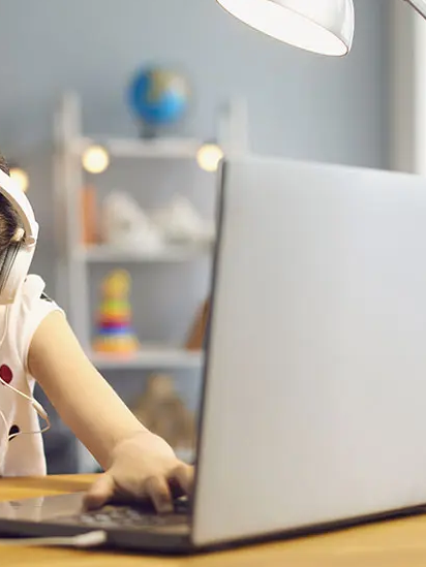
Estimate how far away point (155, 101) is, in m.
3.883
